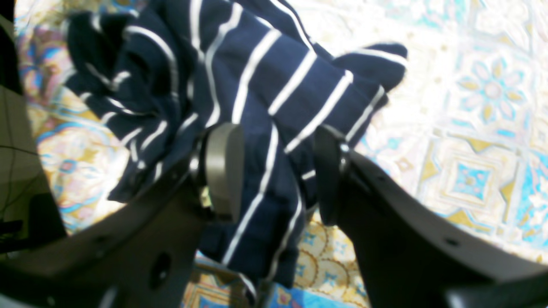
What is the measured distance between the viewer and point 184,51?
0.610ft

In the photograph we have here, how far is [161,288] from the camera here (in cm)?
6.9

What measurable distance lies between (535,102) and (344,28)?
192mm

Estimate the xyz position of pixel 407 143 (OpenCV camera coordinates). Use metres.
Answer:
(0.123, -0.010, 0.215)

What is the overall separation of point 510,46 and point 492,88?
1.90 inches

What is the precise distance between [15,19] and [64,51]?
2.97 inches

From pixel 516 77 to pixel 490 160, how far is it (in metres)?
0.086

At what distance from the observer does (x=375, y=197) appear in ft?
0.237

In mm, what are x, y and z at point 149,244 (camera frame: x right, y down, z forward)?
(-33, 24, 62)

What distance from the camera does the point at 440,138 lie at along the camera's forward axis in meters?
0.215

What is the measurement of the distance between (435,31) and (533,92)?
108 millimetres

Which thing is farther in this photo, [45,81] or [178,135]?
[45,81]

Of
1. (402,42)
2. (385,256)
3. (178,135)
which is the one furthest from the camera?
(402,42)

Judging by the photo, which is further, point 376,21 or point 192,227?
point 376,21

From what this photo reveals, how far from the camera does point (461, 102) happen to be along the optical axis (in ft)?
0.716

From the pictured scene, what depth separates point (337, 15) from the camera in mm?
235

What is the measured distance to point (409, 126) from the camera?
217 mm

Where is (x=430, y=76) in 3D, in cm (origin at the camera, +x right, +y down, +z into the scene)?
(14.8, -7.4, 22.2)

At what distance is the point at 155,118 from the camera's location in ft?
0.626

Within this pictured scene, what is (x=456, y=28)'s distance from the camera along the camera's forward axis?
22.7 cm

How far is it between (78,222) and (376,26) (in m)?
0.345

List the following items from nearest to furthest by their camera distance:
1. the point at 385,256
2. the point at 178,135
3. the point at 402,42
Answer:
1. the point at 385,256
2. the point at 178,135
3. the point at 402,42
